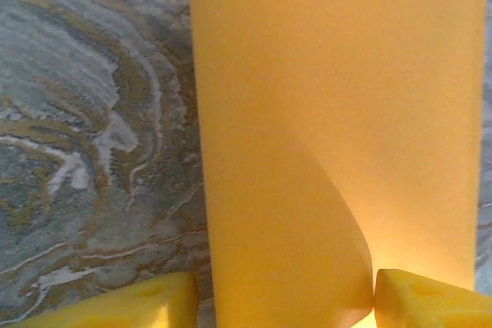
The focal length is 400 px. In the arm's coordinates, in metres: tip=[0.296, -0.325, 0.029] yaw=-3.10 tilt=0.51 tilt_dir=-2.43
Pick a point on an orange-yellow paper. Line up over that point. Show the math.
Orange-yellow paper: at (338, 6)
Spot straight below the gripper: (282, 289)
Offset right in the image ≈ 0.017 m
Offset up in the image ≈ 0.066 m
Image right, in the arm's axes = (cos(yaw), sin(yaw)) = (cos(-3.10), sin(-3.10)) = (-0.999, -0.042)
Image up, in the arm's axes = (-sin(yaw), cos(yaw)) = (0.042, -0.999)
Move = offset right * image right + offset up * image up = 0.017 * (-0.999, -0.042) + 0.066 * (0.042, -0.999) = (-0.014, -0.067) m
Goal = tip + move = (0.296, -0.325) + (-0.014, -0.067) = (0.282, -0.392) m
Distance to move = sqrt((-0.014)^2 + (-0.067)^2) = 0.068 m
Lined up already (within 0.02 m)? 0.068 >= 0.02, so no
